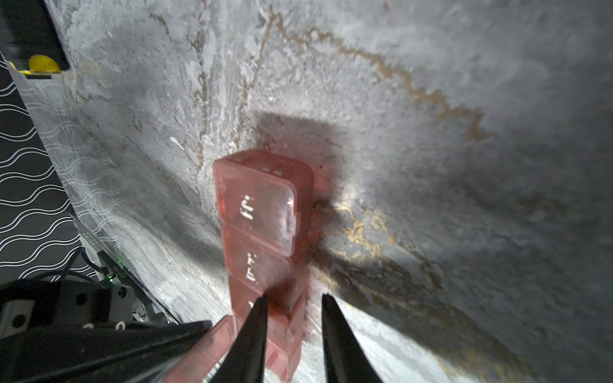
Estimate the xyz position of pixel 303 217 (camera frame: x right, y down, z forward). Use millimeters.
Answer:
(2, 10, 75)

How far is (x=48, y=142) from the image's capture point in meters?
0.386

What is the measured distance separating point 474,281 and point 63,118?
0.427 m

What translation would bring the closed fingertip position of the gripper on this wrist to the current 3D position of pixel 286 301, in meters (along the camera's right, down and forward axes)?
(-0.003, -0.007, -0.008)

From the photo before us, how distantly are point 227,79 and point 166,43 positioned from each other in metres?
0.047

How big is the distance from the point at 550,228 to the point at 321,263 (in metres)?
0.074

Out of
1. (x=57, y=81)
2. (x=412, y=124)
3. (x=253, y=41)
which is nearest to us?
(x=412, y=124)

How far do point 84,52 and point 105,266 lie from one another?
39.2 centimetres

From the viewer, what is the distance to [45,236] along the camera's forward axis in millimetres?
504

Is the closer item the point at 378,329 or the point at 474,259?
the point at 474,259

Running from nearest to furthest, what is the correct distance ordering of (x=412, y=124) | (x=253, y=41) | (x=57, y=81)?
(x=412, y=124), (x=253, y=41), (x=57, y=81)

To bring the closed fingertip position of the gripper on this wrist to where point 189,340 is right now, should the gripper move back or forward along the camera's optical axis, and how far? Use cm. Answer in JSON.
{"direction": "forward", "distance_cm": 2.3}

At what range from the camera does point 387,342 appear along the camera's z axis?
94 millimetres

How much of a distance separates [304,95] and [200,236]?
13.2 centimetres

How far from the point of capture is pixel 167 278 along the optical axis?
9.77 inches

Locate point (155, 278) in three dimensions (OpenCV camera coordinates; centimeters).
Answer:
(-18.4, 11.3, 28.0)

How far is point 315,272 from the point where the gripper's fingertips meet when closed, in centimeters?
1.8

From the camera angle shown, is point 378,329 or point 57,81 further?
point 57,81

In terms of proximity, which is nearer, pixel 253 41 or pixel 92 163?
pixel 253 41

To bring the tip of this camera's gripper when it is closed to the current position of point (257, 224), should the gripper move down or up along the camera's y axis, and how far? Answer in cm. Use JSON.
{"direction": "up", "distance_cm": 3.7}

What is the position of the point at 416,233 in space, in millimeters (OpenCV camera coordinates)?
(40, 15, 71)

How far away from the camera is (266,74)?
83 millimetres

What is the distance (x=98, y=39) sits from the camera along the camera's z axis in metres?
0.152

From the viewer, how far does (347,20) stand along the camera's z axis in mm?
62

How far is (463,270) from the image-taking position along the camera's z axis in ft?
0.219

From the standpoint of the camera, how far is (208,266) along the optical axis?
174 mm

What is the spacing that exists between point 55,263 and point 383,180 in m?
0.793
